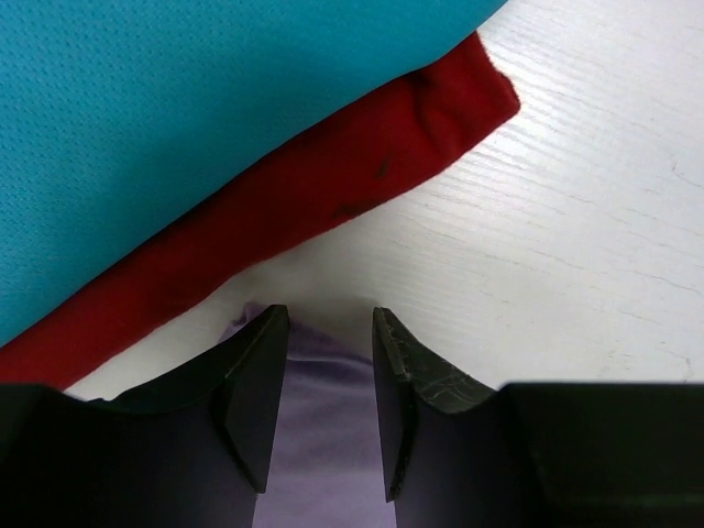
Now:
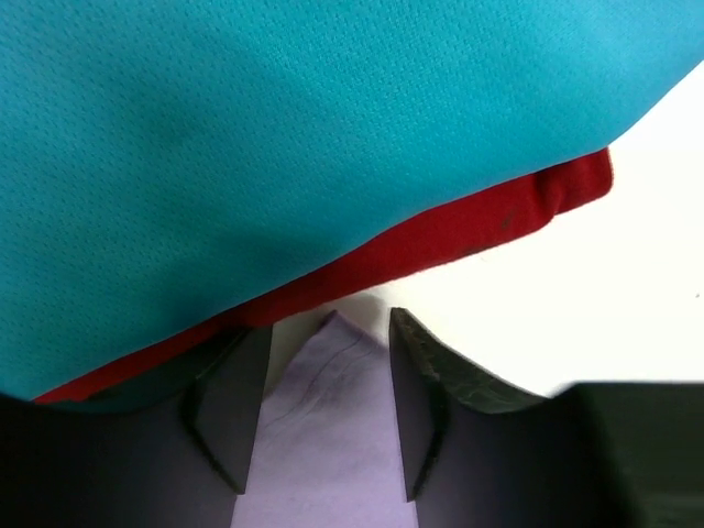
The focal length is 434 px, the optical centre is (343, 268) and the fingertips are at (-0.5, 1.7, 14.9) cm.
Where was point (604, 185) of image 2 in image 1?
[505, 104]
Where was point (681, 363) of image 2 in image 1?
out of view
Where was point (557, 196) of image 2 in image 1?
[442, 126]
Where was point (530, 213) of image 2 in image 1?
[416, 154]
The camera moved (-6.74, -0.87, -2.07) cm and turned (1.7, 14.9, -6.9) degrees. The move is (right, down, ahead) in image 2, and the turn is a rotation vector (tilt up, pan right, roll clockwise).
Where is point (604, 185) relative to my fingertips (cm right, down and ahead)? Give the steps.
Match in image 1: (505, 104)
Lens distortion: small
Corrected for the turn = (505, 104) rotated by (-1.7, -14.9, 6.9) degrees = (401, 141)
Disparity in x = 401 - 604 = -203 px
Pixels from centre = 401 - 343 = 58 px
Depth = (focal length * move right - pixels from centre * move ahead) / disparity = (434 * (-6.74) - 58 * (-2.07)) / (-203) = (-2925.16 - (-120.06)) / (-203) = -2805.1 / (-203) = 13.8 cm
Right of the camera = (x - centre x) * depth / focal length = (604 - 343) * 13.8 / 434 = 8.3 cm
Down from the camera = (y - centre y) * depth / focal length = (185 - 268) * 13.8 / 434 = -2.6 cm
Offset = (right, down, depth) - fingertips = (8.3, -2.6, 13.8) - (-0.5, 1.7, 14.9) = (8.8, -4.3, -1.1) cm
Would closing now pinch that exact spot? no
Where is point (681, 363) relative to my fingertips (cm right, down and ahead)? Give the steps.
Match in image 1: out of view, so can't triangulate
Depth ≈ 20.5 cm
Right of the camera ≈ 16.2 cm
Down from the camera ≈ 4.6 cm
Offset = (right, down, depth) - fingertips = (16.2, 4.6, 20.5) - (-0.5, 1.7, 14.9) = (16.7, 2.9, 5.6) cm
Would closing now pinch that exact spot? no
